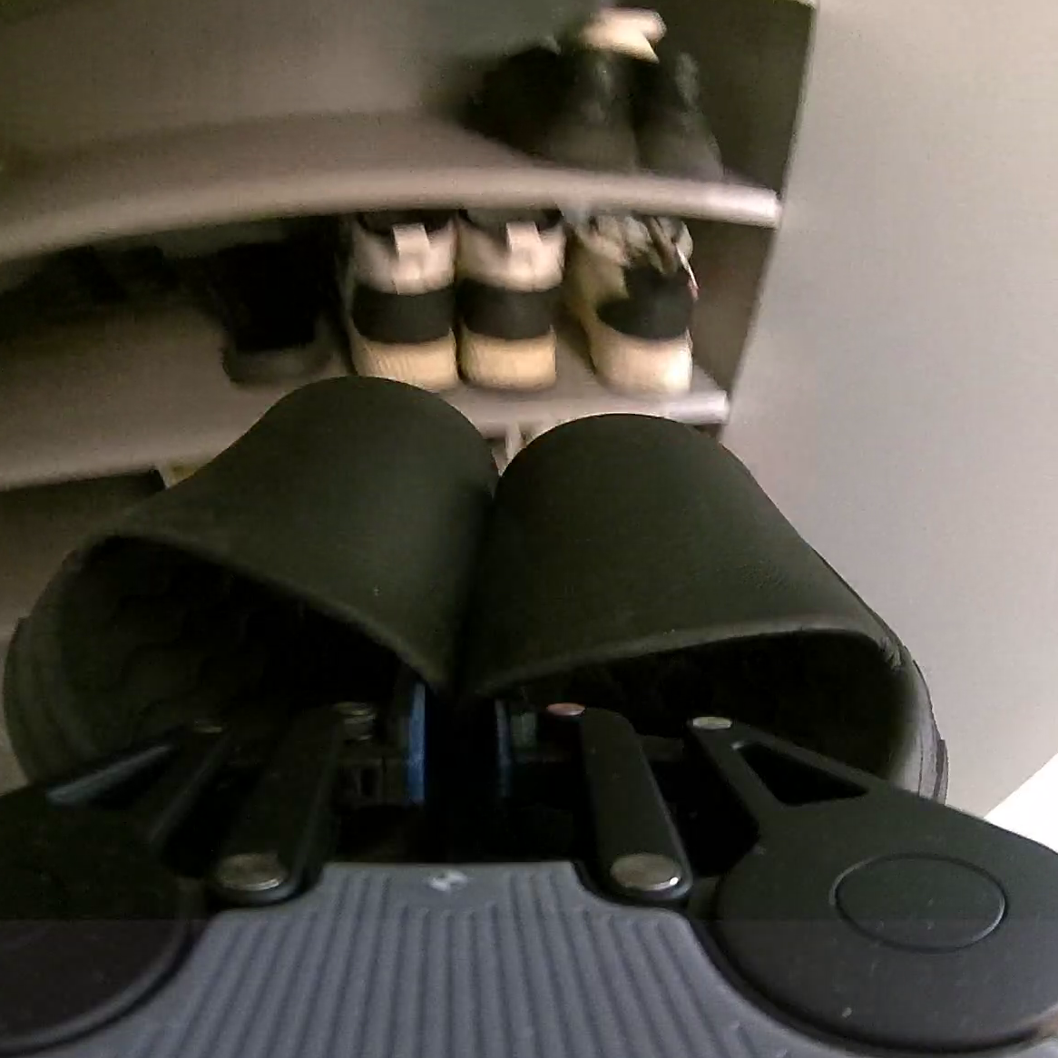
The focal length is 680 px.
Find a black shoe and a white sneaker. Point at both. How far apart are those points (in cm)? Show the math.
Black shoe: pixel (673, 132), depth ~ 36.2 cm
White sneaker: pixel (512, 255), depth ~ 40.1 cm
Offset in the image plane ~ 13.2 cm
Depth offset = 40.1 - 36.2 = 3.9 cm
Distance = sqrt(offset in the image plane**2 + depth offset**2) = sqrt(13.2**2 + 3.9**2) = 13.8 cm
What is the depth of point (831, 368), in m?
0.41
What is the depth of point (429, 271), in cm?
40.1
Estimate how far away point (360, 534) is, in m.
0.11
